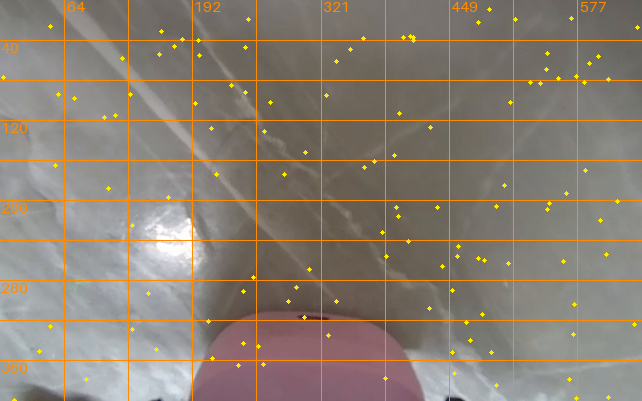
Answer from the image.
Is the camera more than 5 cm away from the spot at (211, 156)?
Yes.
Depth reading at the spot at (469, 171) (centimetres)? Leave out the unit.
9.9
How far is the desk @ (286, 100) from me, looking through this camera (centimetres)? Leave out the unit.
9.3
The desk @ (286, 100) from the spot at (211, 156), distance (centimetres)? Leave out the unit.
2.3
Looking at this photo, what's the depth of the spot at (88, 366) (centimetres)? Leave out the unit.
11.3
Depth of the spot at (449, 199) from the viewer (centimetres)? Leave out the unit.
10.1
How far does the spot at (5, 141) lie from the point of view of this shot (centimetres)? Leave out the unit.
9.3
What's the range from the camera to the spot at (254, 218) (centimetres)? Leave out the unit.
10.1
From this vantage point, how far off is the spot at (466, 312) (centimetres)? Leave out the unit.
11.1
